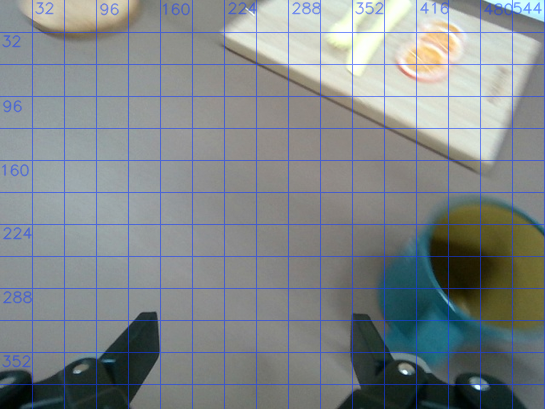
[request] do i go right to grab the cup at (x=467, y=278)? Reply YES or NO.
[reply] YES
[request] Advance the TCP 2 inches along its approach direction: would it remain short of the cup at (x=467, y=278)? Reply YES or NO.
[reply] YES
